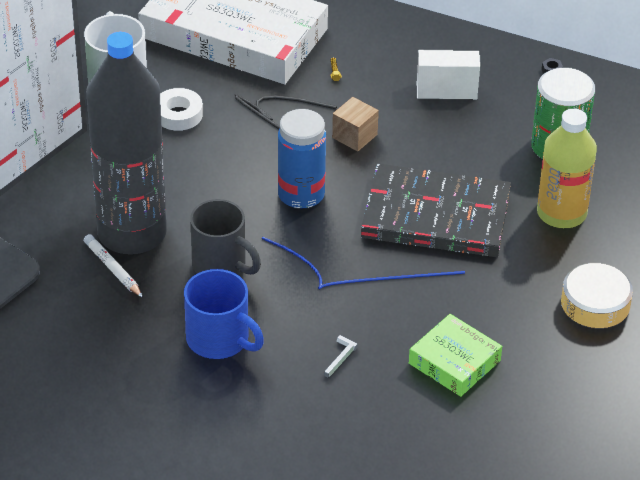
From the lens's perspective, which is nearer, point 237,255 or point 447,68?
point 237,255

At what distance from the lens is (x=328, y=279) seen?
2.67 metres

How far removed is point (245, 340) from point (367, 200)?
1.013 ft

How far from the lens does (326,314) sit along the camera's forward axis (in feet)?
8.62

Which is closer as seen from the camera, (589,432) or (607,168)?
(589,432)

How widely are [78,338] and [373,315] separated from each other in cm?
36.0

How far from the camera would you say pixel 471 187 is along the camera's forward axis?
108.78 inches

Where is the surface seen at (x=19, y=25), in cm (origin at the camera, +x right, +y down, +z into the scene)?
(-35.4, -25.2, 252.6)

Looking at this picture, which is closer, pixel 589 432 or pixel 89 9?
pixel 589 432

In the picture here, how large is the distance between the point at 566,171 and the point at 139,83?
0.55m

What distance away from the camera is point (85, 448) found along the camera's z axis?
2.47 metres

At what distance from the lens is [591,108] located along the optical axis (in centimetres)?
277.9

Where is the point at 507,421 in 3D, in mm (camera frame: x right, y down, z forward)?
(219, 212, 2509)

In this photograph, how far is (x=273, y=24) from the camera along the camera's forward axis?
2.95 metres

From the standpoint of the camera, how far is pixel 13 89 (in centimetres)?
257.5

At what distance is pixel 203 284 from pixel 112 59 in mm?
292

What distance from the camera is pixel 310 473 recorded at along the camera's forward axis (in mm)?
2449
